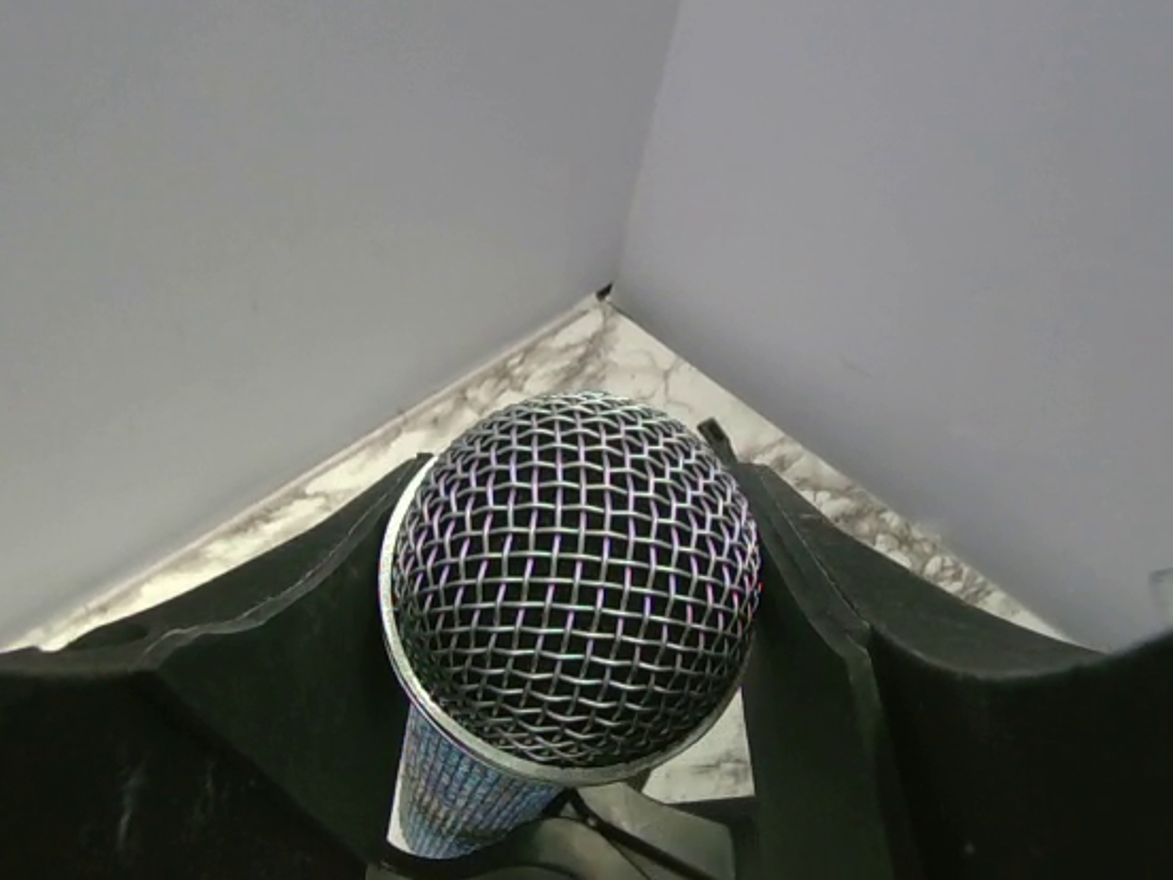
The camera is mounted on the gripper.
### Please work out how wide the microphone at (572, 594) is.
I'd put it at 4.7 centimetres.

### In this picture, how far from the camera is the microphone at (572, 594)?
About 9.5 centimetres.

